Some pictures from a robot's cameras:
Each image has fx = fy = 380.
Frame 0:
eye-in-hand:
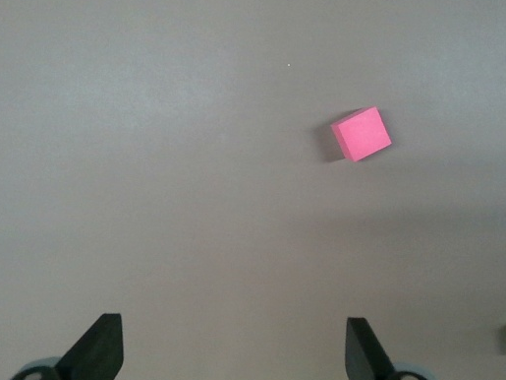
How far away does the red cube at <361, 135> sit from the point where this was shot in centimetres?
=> 54.2 cm
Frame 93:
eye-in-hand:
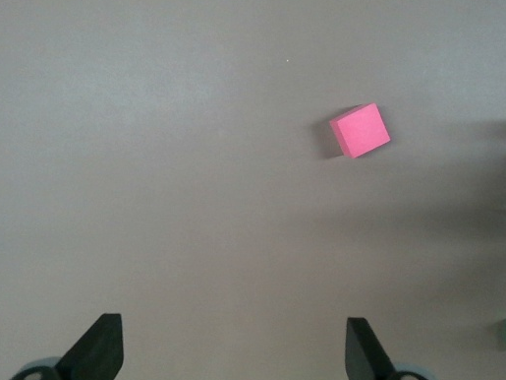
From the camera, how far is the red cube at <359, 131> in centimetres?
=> 54.0 cm
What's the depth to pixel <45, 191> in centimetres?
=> 63.1 cm
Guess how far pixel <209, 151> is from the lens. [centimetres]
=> 61.1 cm
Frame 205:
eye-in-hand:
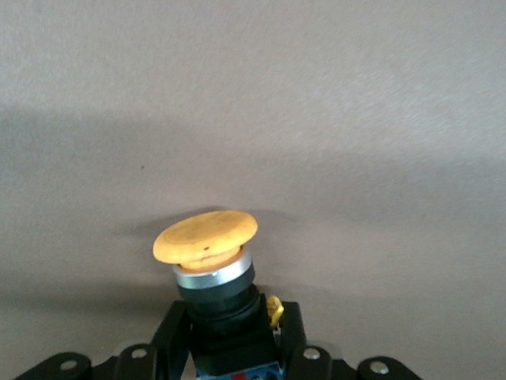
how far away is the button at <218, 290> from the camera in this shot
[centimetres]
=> 13.0 cm
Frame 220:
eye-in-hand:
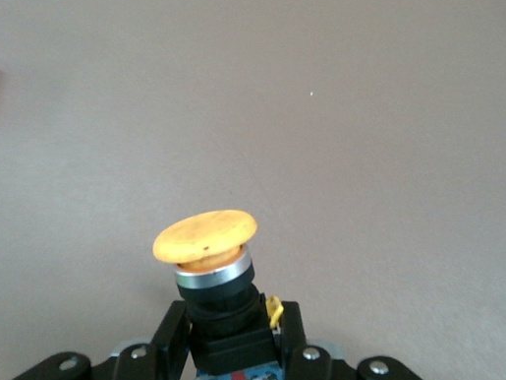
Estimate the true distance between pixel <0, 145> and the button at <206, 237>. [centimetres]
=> 29.5 cm
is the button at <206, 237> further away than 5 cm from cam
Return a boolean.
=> true
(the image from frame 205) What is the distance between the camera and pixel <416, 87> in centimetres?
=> 16.4 cm
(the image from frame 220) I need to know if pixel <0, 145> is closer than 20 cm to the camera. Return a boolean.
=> false
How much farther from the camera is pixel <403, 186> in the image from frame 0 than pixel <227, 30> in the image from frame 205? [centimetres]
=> 45.7 cm
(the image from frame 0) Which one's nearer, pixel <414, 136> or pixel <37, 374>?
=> pixel <37, 374>
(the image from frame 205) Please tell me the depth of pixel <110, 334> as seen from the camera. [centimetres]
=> 16.9 cm
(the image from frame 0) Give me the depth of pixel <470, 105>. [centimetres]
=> 58.6 cm
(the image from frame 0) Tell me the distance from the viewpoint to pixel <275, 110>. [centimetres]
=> 59.9 cm
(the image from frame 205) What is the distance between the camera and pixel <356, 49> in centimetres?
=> 16.0 cm
